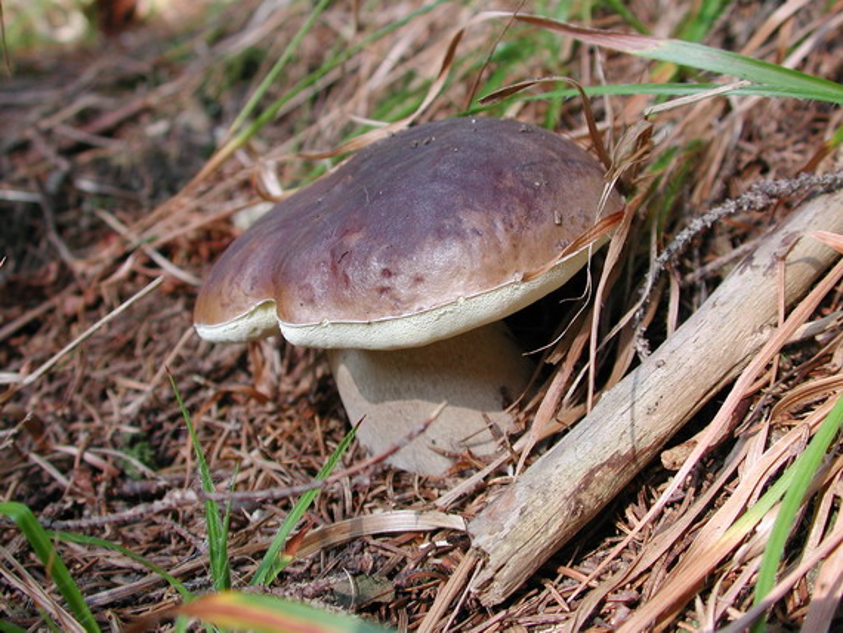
Whats the length of the mushroom cap seen at <411, 241>
Give it in centimetres. Number only. Answer: 10.5
Depth to the mushroom cap seen at <411, 241>, please. Give it in centimetres. Number only. Answer: 22.6
Measure the width of the dried grass blade seen at <377, 528> from the image. Give it in centimetres. Number only. Answer: 0.5
